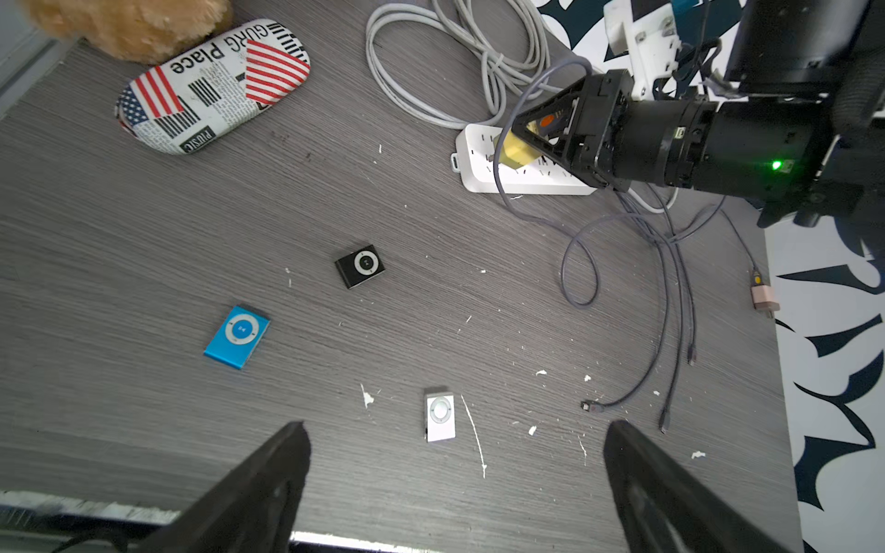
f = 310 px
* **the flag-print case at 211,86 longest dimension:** 159 millimetres.
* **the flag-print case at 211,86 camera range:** 256 millimetres.
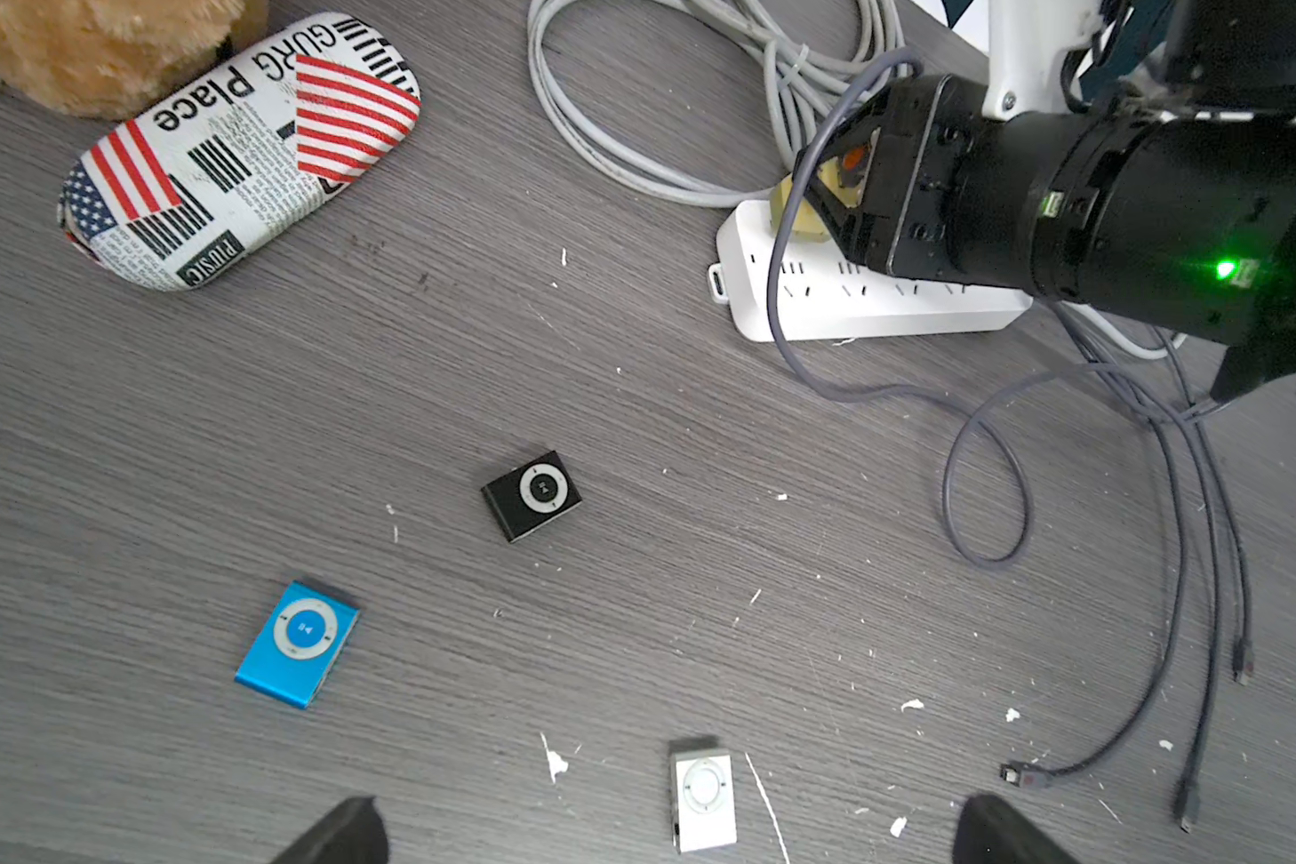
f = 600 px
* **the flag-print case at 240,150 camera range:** 252 millimetres.
